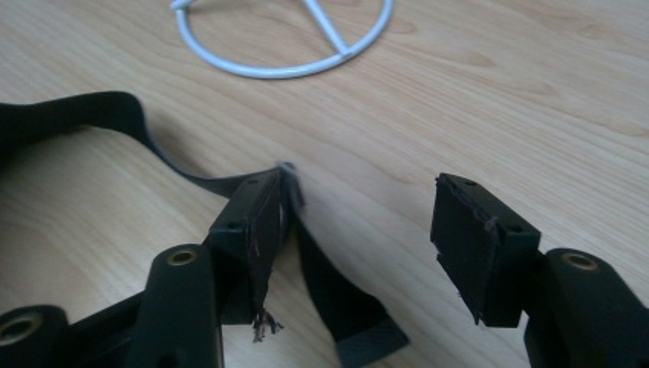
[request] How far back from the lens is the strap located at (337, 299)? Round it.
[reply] around 13 cm
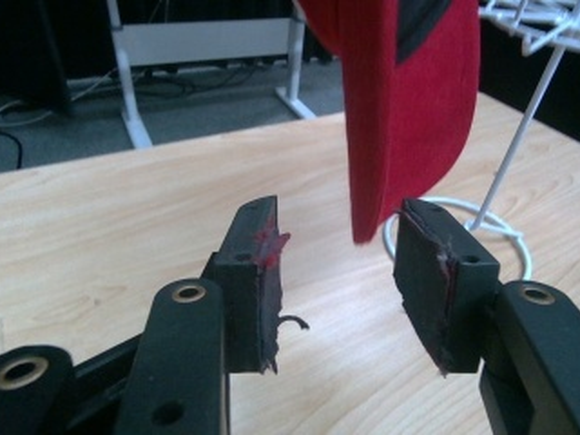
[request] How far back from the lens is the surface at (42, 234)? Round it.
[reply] around 34 cm
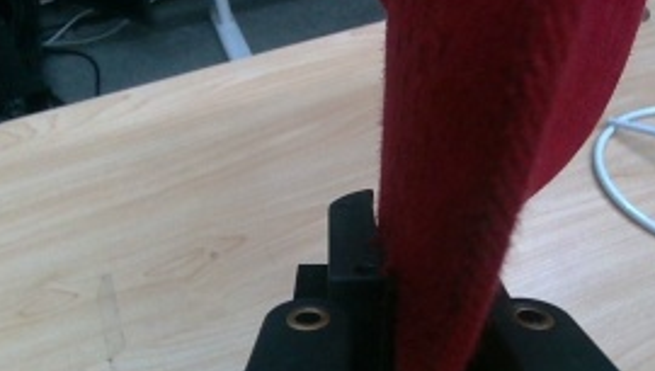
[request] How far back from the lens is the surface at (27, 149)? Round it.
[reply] around 39 cm
